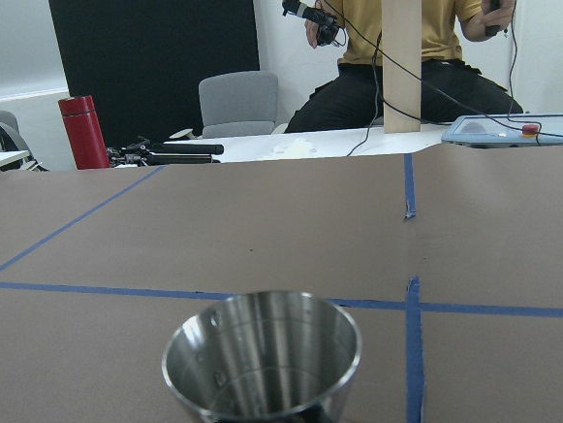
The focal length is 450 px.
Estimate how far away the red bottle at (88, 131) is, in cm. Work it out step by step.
Real size ≈ 6.0 cm
Edges: (69, 137), (100, 129)
Size in the image = √((100 - 69)² + (137 - 129)²) = 32 px
Depth = focal length · real size / size in the image = 450 · 6.0 / 32 = 84.4 cm
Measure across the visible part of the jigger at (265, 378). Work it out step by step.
Real size ≈ 4.3 cm
Edges: (165, 378), (352, 378)
Size in the image = 352 - 165 = 187 px
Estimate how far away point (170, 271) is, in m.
0.412
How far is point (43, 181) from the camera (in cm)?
79.0
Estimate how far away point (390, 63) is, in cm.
115.9
